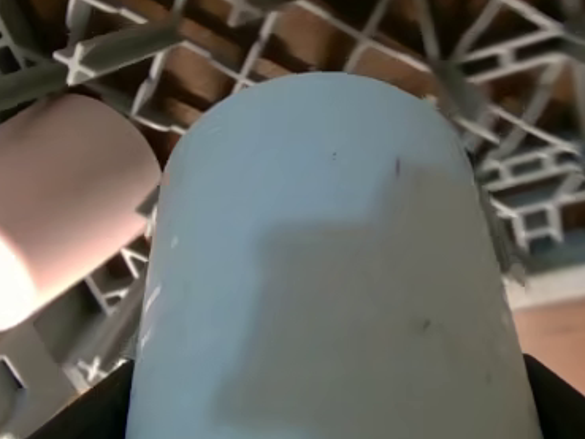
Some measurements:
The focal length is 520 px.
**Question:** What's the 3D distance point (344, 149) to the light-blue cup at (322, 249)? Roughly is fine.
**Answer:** The real-world distance between point (344, 149) and the light-blue cup at (322, 249) is approximately 0.02m.

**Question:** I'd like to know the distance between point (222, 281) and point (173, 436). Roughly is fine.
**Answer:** The distance separating point (222, 281) and point (173, 436) is roughly 0.02m.

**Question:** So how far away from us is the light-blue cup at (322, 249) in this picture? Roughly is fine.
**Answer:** The light-blue cup at (322, 249) has a depth from the camera of 0.07m.

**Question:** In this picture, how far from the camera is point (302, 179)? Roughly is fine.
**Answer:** The photo places point (302, 179) at a depth of 0.08m.

